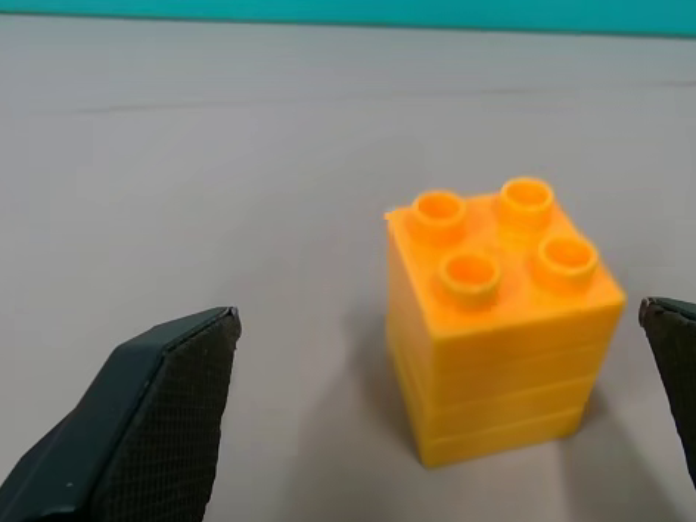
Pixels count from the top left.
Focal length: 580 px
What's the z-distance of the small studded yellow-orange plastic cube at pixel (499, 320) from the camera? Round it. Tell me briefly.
About 9 cm from the camera.

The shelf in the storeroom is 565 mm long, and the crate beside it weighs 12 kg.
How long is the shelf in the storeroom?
The shelf in the storeroom is 565 mm long.

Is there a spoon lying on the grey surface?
No, there is no spoon on the surface.

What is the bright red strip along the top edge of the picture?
The strip along the top edge is teal, not red.

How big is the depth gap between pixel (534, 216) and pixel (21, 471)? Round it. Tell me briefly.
Roughly 4 cm.

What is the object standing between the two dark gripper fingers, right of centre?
a yellow-orange studded toy block

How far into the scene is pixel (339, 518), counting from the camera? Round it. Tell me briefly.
Approximately 10 cm.

